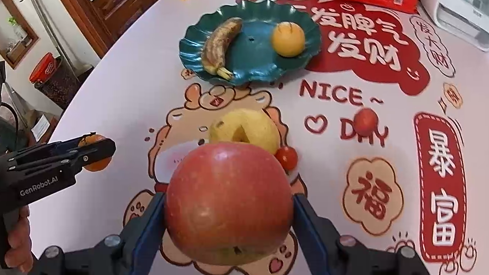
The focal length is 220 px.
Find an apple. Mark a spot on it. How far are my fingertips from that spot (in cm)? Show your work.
Where the fingertips would meet: at (231, 199), depth: about 12.9 cm
Apple: at (229, 202), depth: about 8.7 cm
Forward = object depth - fingertip depth = 8.7 - 12.9 = -4.2 cm
Right of the fingertips: about -0.1 cm
Down from the fingertips: about -1.1 cm
Distance = sqrt(forward^2 + right^2 + down^2) = sqrt((-4.2)^2 + (-0.1)^2 + (-1.1)^2) = 4.3 cm
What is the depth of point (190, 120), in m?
0.305
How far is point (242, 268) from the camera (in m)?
0.199
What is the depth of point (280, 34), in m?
0.293
